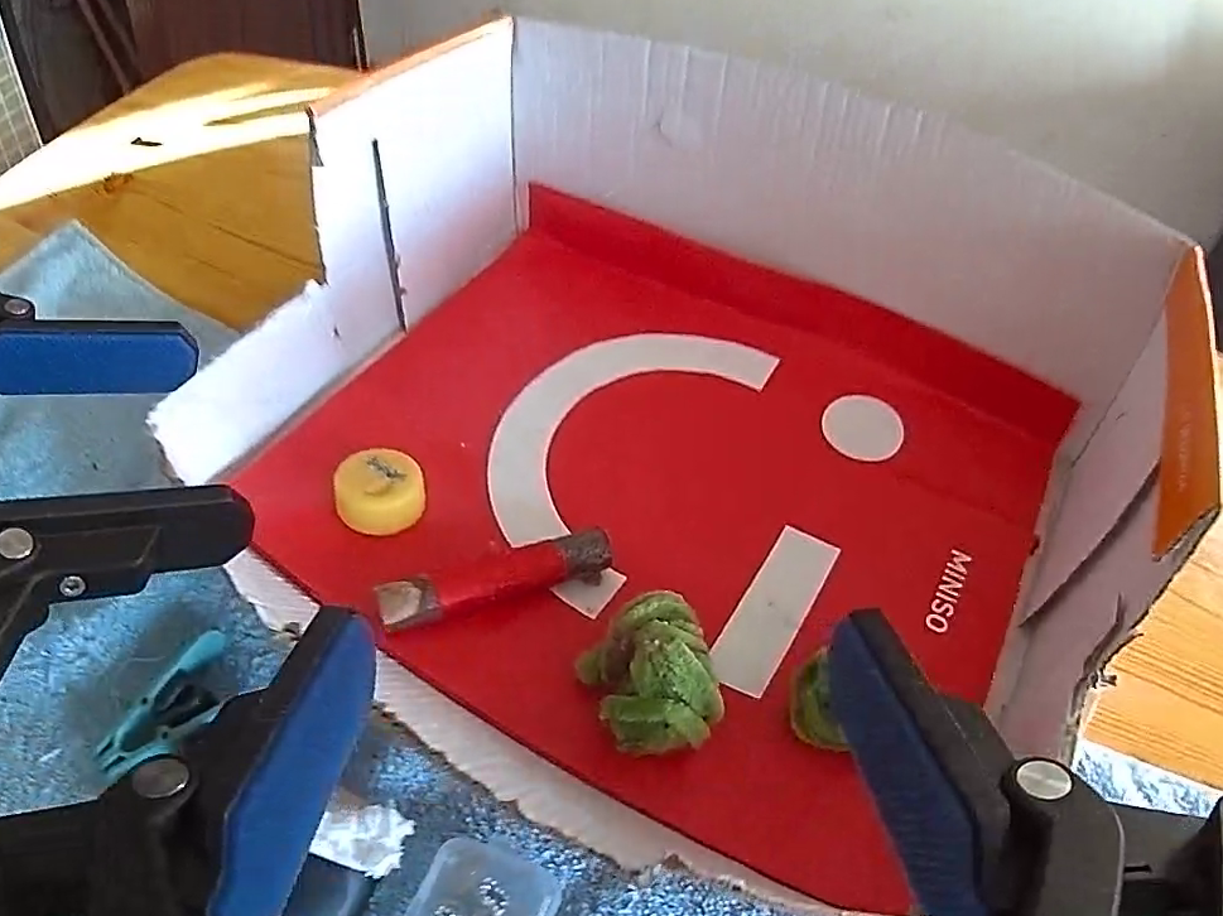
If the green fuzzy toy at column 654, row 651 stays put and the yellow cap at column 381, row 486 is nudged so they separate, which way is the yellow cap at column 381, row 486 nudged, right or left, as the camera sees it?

left

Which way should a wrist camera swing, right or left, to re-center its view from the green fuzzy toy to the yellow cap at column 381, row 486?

left

